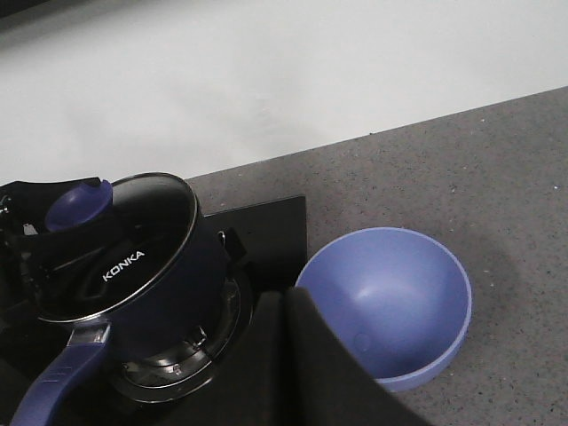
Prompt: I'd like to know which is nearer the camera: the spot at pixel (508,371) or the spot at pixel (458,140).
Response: The spot at pixel (508,371)

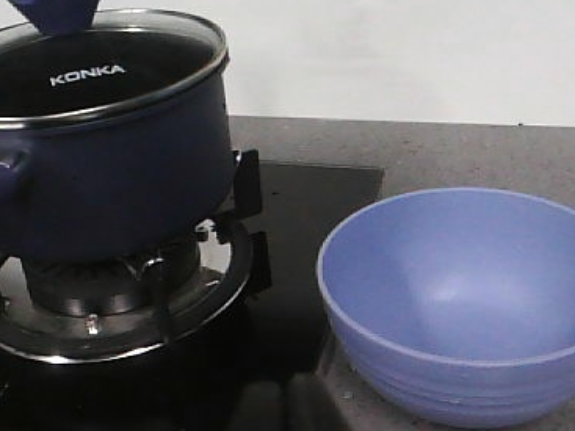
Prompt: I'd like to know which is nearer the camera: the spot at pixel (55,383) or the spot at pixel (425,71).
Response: The spot at pixel (55,383)

